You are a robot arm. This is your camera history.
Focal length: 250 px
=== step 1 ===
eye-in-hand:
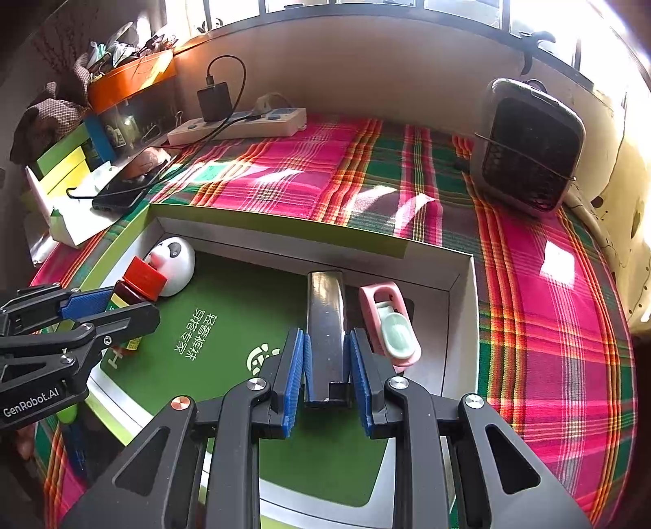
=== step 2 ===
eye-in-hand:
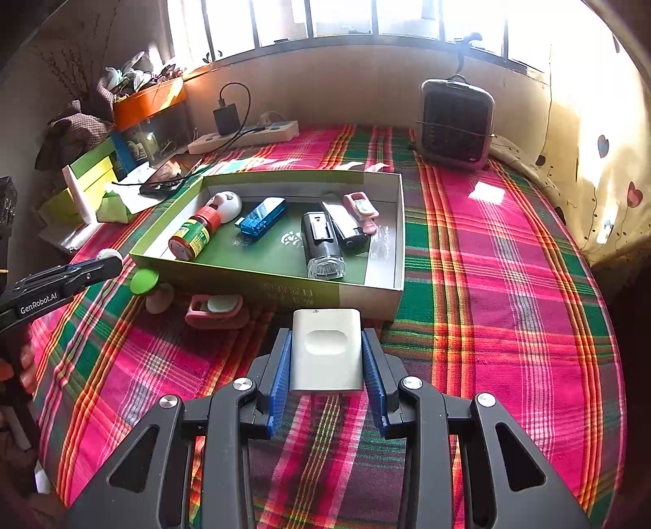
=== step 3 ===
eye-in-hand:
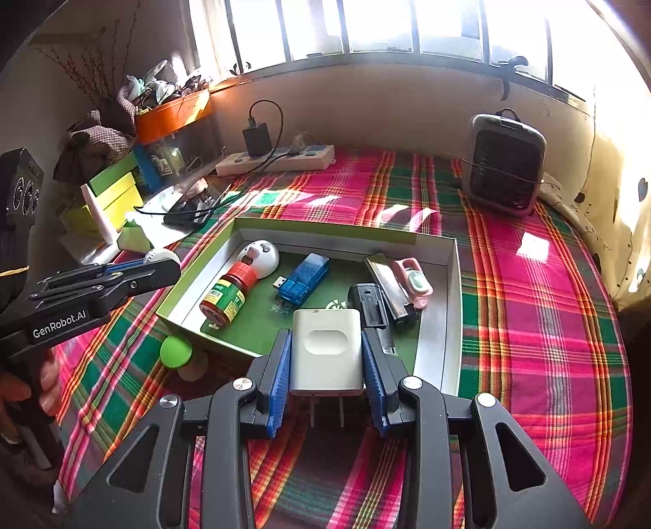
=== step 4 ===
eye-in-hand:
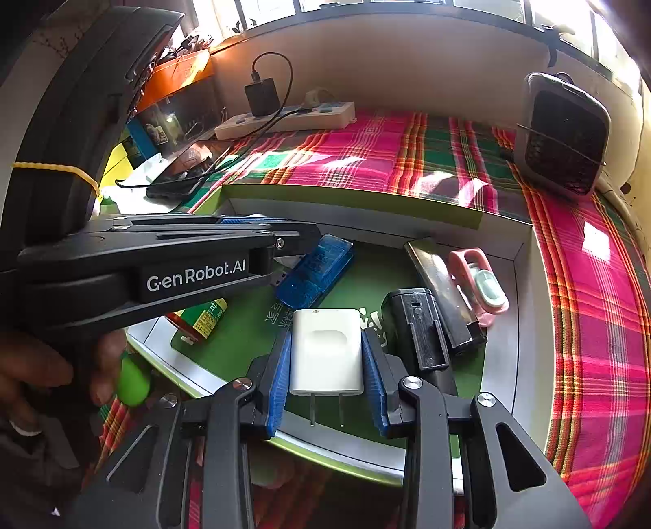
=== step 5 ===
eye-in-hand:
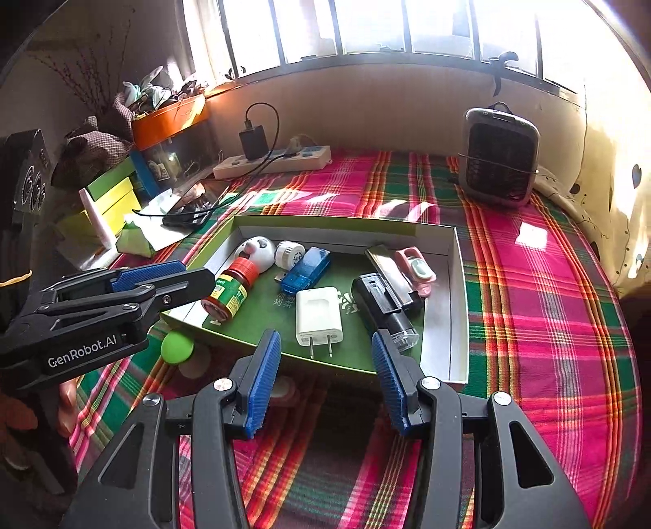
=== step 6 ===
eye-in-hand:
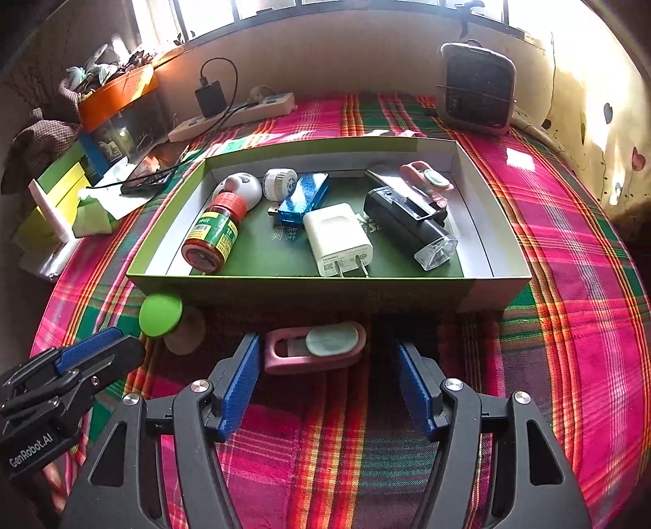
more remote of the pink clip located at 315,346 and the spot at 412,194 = The spot at 412,194
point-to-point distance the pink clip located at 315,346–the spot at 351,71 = 51.2 cm
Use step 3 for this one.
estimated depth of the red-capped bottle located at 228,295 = 20.1 cm
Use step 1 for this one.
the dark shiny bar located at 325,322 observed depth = 12.5 cm
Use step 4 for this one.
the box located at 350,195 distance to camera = 16.0 cm
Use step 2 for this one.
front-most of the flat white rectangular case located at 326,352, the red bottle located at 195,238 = The flat white rectangular case
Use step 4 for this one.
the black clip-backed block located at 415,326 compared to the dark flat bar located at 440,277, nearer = The black clip-backed block
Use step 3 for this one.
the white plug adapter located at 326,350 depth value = 10.7 cm
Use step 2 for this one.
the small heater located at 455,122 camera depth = 26.8 cm
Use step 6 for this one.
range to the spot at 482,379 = 10.3 cm
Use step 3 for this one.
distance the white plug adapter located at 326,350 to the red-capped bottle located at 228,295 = 12.5 cm
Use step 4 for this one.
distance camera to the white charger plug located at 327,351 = 10.7 cm
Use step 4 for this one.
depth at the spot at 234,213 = 21.7 cm
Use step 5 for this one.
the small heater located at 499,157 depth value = 24.3 cm
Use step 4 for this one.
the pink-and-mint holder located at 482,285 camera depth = 11.2 cm
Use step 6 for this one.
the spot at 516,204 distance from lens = 17.5 cm
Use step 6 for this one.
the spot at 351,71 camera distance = 37.6 cm
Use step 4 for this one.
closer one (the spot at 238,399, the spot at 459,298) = The spot at 238,399
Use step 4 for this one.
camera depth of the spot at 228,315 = 15.2 cm
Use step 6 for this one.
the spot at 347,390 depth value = 11.3 cm
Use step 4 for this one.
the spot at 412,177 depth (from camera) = 21.4 cm
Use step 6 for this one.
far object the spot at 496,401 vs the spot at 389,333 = The spot at 389,333
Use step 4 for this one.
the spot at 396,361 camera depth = 9.1 cm
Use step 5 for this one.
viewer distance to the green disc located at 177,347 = 16.1 cm
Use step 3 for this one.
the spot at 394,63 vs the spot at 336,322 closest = The spot at 336,322
